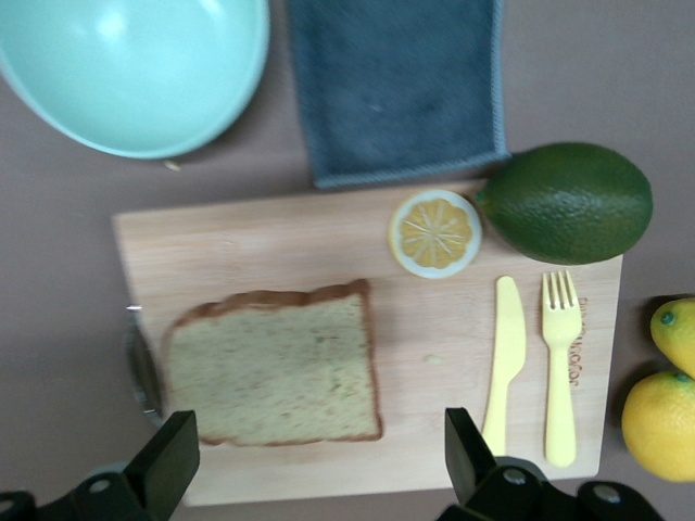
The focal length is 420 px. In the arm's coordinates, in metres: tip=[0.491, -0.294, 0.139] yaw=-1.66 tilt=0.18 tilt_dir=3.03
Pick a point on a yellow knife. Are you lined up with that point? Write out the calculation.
Yellow knife: at (510, 326)
Spot straight below the gripper: (331, 305)
Gap right in the picture ≈ 0.122 m
Gap up in the picture ≈ -0.022 m
Picture right, in the arm's axes = (cos(yaw), sin(yaw)) = (cos(-1.66), sin(-1.66)) = (-0.089, -0.996)
Picture up, in the arm's axes = (-sin(yaw), cos(yaw)) = (0.996, -0.089)
Move = gap right * picture right + gap up * picture up = 0.122 * (-0.089, -0.996) + (-0.022) * (0.996, -0.089) = (-0.033, -0.120) m
Goal = tip + move = (0.491, -0.294) + (-0.033, -0.120) = (0.458, -0.414) m
Length of the move = sqrt((-0.033)^2 + (-0.120)^2) = 0.124 m
Lined up (within 0.02 m)? 0.124 >= 0.02, so no
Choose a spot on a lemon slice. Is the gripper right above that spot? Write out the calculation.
Lemon slice: at (436, 232)
Spot straight below the gripper: (331, 305)
Gap right in the picture ≈ 0.067 m
Gap up in the picture ≈ 0.044 m
Picture right, in the arm's axes = (cos(yaw), sin(yaw)) = (cos(-1.66), sin(-1.66)) = (-0.089, -0.996)
Picture up, in the arm's axes = (-sin(yaw), cos(yaw)) = (0.996, -0.089)
Move = gap right * picture right + gap up * picture up = 0.067 * (-0.089, -0.996) + 0.044 * (0.996, -0.089) = (0.038, -0.071) m
Goal = tip + move = (0.491, -0.294) + (0.038, -0.071) = (0.529, -0.365) m
Length of the move = sqrt(0.038^2 + (-0.071)^2) = 0.081 m
Lined up (within 0.02 m)? 0.081 >= 0.02, so no
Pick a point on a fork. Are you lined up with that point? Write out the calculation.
Fork: at (560, 303)
Spot straight below the gripper: (331, 305)
Gap right in the picture ≈ 0.153 m
Gap up in the picture ≈ -0.004 m
Picture right, in the arm's axes = (cos(yaw), sin(yaw)) = (cos(-1.66), sin(-1.66)) = (-0.089, -0.996)
Picture up, in the arm's axes = (-sin(yaw), cos(yaw)) = (0.996, -0.089)
Move = gap right * picture right + gap up * picture up = 0.153 * (-0.089, -0.996) + (-0.004) * (0.996, -0.089) = (-0.018, -0.152) m
Goal = tip + move = (0.491, -0.294) + (-0.018, -0.152) = (0.473, -0.446) m
Length of the move = sqrt((-0.018)^2 + (-0.152)^2) = 0.153 m
Lined up (within 0.02 m)? 0.153 >= 0.02, so no
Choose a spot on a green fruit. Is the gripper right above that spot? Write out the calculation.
Green fruit: at (570, 203)
Spot straight below the gripper: (331, 305)
Gap right in the picture ≈ 0.121 m
Gap up in the picture ≈ 0.072 m
Picture right, in the arm's axes = (cos(yaw), sin(yaw)) = (cos(-1.66), sin(-1.66)) = (-0.089, -0.996)
Picture up, in the arm's axes = (-sin(yaw), cos(yaw)) = (0.996, -0.089)
Move = gap right * picture right + gap up * picture up = 0.121 * (-0.089, -0.996) + 0.072 * (0.996, -0.089) = (0.061, -0.127) m
Goal = tip + move = (0.491, -0.294) + (0.061, -0.127) = (0.552, -0.421) m
Length of the move = sqrt(0.061^2 + (-0.127)^2) = 0.141 m
Lined up (within 0.02 m)? 0.141 >= 0.02, so no
